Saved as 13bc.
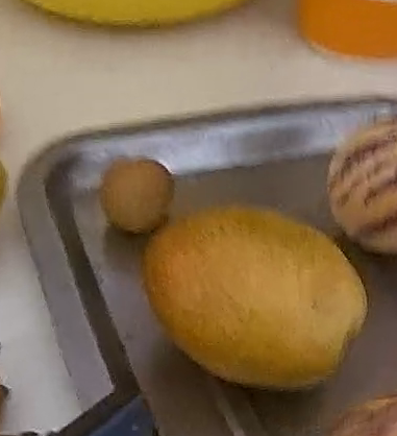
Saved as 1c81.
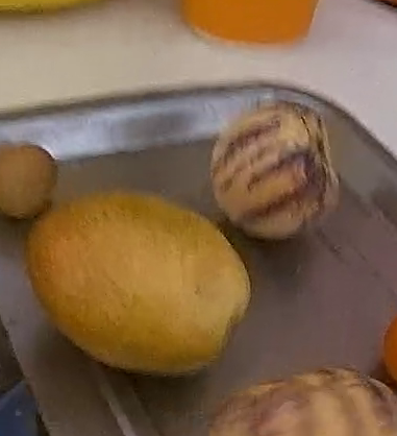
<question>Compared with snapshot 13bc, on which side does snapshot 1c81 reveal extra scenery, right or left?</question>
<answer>right</answer>
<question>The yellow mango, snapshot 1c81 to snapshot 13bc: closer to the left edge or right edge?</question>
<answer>right edge</answer>
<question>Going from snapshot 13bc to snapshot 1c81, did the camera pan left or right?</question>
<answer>right</answer>
